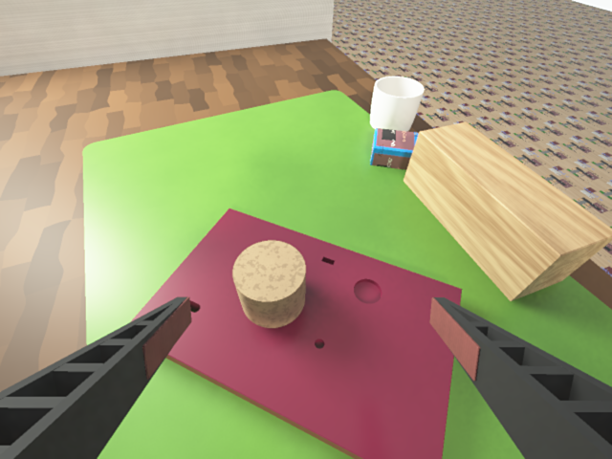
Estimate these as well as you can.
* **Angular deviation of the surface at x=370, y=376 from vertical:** 90°
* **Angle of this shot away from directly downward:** 41°
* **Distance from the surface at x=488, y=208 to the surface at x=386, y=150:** 13.1 centimetres
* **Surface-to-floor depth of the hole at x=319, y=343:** 0.5 centimetres
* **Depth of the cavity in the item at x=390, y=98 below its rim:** 4.7 centimetres
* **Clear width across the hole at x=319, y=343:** 0.6 centimetres
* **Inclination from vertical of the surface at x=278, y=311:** 0°
